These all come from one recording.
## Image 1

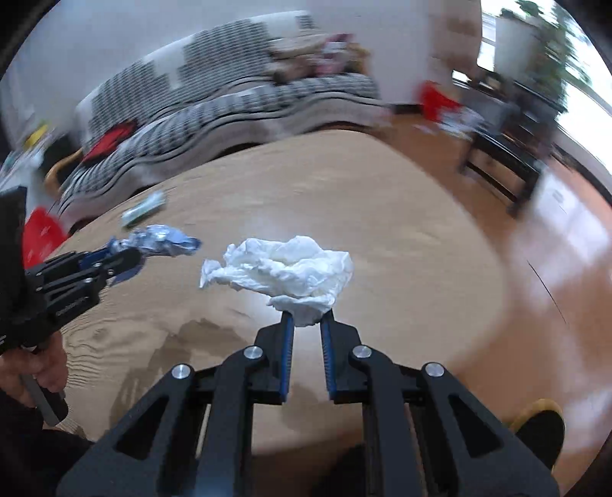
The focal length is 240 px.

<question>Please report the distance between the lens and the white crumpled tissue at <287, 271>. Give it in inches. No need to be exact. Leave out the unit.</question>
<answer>5</answer>
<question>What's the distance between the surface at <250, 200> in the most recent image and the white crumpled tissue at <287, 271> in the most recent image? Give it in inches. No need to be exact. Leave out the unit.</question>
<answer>10</answer>
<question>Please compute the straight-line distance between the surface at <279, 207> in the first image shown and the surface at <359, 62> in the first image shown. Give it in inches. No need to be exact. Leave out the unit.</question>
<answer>36</answer>
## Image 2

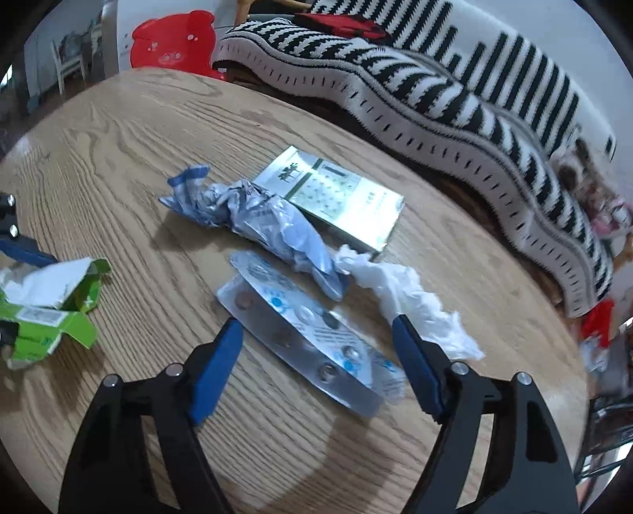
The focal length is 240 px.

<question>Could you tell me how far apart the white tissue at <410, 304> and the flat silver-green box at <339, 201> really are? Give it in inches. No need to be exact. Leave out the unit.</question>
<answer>3</answer>
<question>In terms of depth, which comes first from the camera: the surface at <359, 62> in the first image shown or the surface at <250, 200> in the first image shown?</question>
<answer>surface at <250, 200> in the first image shown</answer>
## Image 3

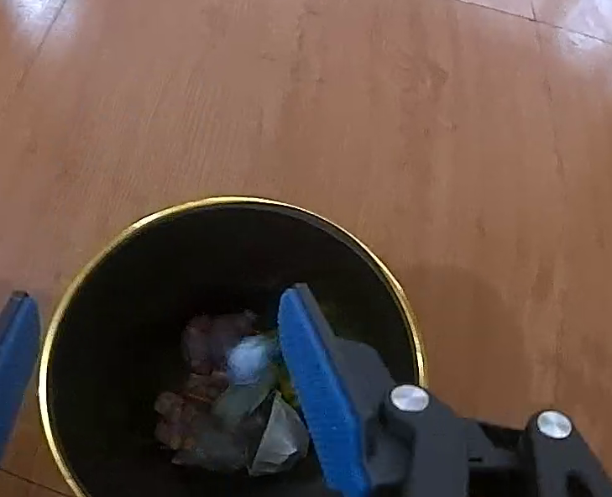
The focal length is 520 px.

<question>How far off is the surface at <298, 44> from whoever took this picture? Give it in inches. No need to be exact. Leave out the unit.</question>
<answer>29</answer>
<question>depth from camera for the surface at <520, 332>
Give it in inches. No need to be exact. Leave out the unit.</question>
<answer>25</answer>
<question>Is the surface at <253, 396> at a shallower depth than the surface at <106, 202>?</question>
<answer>yep</answer>
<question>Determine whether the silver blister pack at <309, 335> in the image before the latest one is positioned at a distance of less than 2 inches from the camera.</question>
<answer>nope</answer>
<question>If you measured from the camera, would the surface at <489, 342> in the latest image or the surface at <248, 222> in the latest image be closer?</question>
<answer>surface at <248, 222> in the latest image</answer>
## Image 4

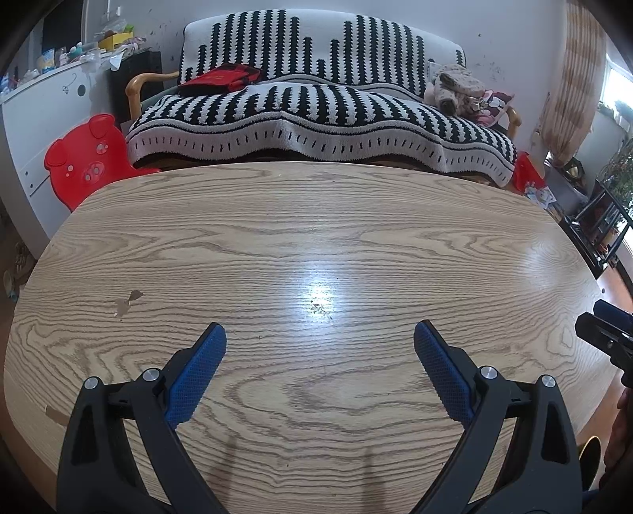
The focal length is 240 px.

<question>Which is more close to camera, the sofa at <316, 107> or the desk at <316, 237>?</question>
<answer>desk</answer>
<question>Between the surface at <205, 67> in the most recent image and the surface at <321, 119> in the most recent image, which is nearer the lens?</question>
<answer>surface at <321, 119> in the most recent image</answer>
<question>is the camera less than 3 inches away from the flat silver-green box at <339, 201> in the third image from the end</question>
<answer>nope</answer>
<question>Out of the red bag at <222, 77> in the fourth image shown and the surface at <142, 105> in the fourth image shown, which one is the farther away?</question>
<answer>red bag at <222, 77> in the fourth image shown</answer>
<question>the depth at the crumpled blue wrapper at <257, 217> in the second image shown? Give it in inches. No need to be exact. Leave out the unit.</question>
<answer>5</answer>
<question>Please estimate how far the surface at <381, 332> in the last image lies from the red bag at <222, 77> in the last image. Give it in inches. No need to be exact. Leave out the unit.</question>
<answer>42</answer>
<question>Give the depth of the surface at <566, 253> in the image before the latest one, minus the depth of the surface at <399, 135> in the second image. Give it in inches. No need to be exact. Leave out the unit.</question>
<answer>6</answer>
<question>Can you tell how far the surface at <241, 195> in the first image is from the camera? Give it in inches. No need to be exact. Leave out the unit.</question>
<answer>15</answer>
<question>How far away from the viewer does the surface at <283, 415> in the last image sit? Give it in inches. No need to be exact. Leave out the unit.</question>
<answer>6</answer>
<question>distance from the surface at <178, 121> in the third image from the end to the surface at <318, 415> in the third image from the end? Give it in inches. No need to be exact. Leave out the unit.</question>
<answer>12</answer>
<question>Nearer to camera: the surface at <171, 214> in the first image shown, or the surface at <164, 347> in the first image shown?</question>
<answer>surface at <164, 347> in the first image shown</answer>
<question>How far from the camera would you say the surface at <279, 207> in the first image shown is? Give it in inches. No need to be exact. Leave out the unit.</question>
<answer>13</answer>
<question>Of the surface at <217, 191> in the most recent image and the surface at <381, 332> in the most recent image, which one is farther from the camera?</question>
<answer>surface at <217, 191> in the most recent image</answer>
